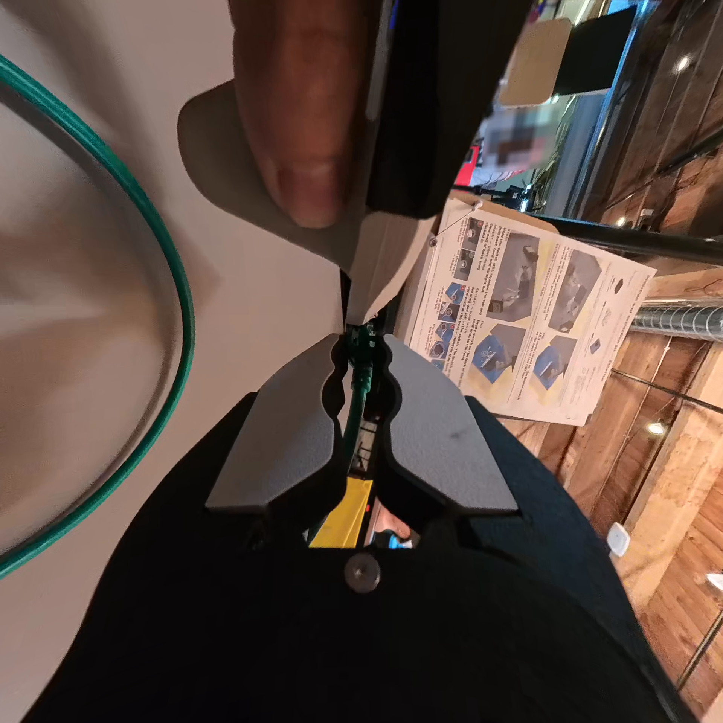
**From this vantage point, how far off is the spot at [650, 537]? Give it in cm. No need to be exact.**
287 centimetres

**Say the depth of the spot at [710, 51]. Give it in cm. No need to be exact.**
391 centimetres

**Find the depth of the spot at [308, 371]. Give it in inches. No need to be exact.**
4 inches

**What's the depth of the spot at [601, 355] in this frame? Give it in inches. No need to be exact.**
22 inches

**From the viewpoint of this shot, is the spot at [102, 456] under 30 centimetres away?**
yes

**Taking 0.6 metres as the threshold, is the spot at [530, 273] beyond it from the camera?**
no

